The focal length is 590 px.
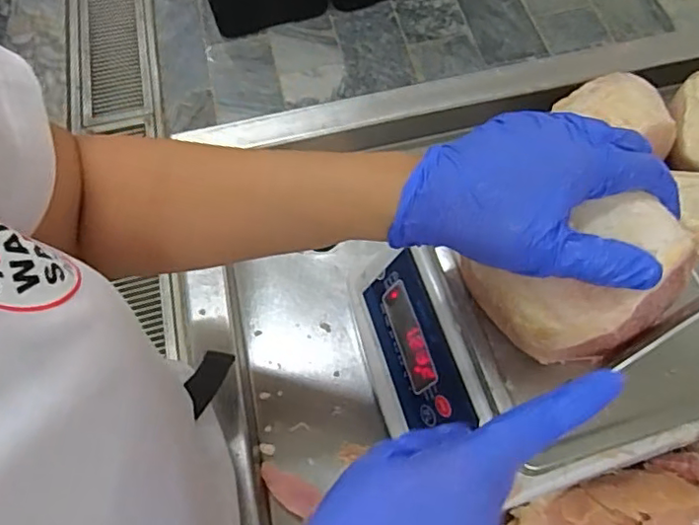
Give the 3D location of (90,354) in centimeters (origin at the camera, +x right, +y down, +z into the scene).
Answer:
(-10.0, 3.6, 23.5)

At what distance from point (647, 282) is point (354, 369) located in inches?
11.92

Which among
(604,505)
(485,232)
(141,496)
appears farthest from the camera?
(604,505)

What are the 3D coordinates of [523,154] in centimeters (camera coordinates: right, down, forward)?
(8.8, -5.5, 29.9)

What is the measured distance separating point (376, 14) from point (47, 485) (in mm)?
1872

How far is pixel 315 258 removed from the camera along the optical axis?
0.588m

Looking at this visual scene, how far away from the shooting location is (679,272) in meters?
0.302

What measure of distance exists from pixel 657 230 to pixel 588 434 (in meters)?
0.135

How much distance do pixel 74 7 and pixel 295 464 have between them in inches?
84.09

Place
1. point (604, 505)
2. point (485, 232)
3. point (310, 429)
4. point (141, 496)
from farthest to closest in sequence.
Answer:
point (310, 429) → point (604, 505) → point (485, 232) → point (141, 496)

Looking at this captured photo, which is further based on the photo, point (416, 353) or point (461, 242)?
point (416, 353)

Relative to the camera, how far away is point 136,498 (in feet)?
0.774

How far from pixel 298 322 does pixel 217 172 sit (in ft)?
0.825

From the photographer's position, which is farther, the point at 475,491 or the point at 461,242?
the point at 461,242

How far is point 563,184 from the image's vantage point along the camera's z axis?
11.43 inches

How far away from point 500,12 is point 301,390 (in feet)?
5.533

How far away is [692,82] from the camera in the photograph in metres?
0.572

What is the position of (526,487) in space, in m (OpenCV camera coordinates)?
(0.127, 0.161, 0.419)

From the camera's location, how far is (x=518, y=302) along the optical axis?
1.057ft

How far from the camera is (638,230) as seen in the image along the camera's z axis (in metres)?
0.300

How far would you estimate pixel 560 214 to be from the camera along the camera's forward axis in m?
0.288

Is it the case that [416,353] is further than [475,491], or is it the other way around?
[416,353]

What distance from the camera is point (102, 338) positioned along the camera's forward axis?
9.59 inches
